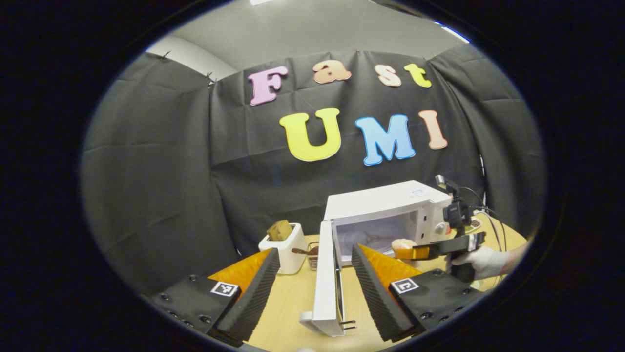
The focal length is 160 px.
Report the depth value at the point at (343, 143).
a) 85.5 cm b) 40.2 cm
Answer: a
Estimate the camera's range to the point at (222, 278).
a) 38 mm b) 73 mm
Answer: b
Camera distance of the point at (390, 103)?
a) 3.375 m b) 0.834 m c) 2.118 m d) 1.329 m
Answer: b
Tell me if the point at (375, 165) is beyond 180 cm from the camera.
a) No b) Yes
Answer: a
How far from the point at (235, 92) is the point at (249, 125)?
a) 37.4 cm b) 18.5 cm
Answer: a
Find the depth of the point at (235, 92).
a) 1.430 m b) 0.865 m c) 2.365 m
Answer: b
